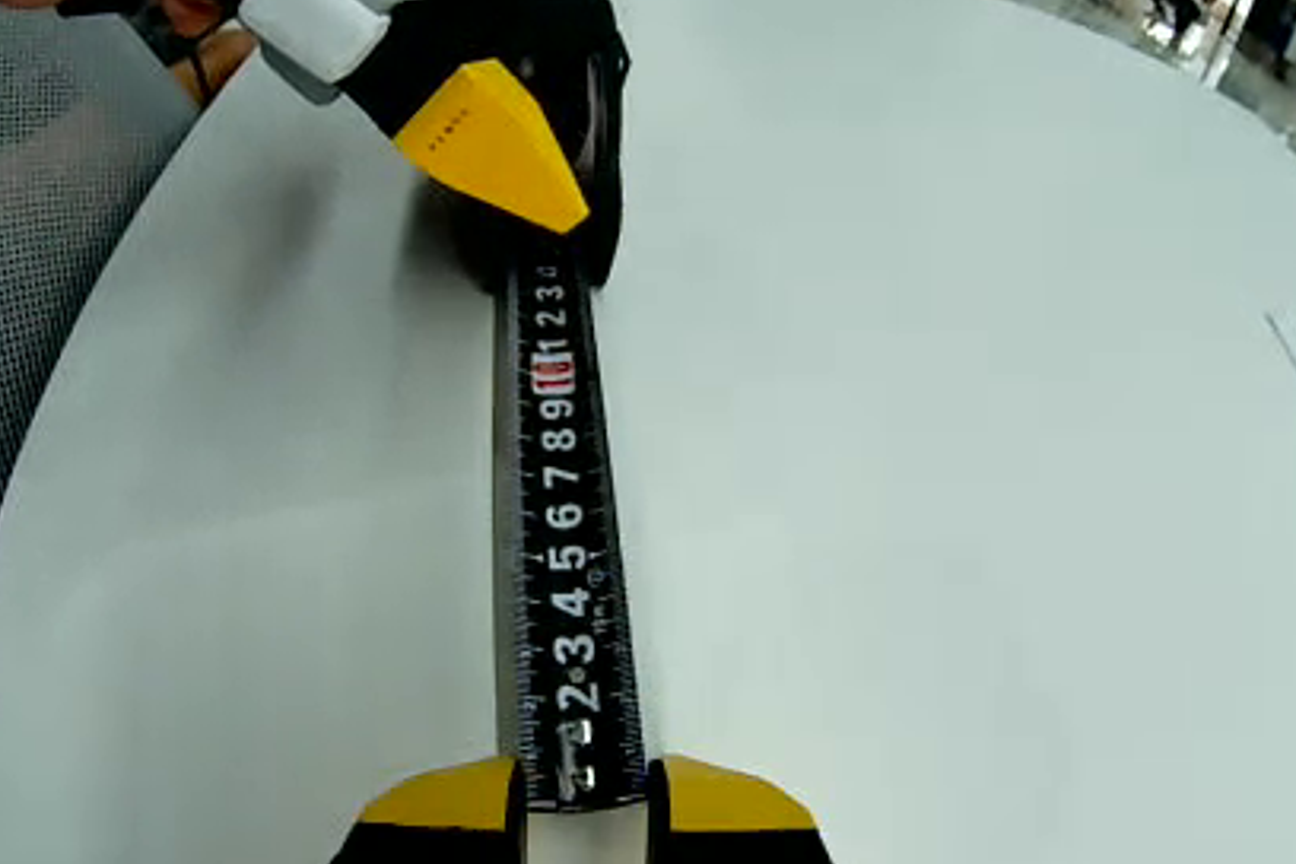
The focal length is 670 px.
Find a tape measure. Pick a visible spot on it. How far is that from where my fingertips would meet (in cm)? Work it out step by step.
Where the fingertips would meet: at (610, 736), depth ≈ 12.5 cm
Tape measure: at (576, 732), depth ≈ 11.0 cm
Ahead = object depth − fingertip depth = 11.0 − 12.5 = -1.5 cm
Right of the fingertips ≈ -0.6 cm
Down from the fingertips ≈ -0.8 cm
Distance = √(ahead² + right² + down²) = √((-1.5)² + (-0.6)² + (-0.8)²) = 1.8 cm
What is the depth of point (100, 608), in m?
0.14
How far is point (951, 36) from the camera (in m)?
0.37
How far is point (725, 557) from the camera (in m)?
0.15
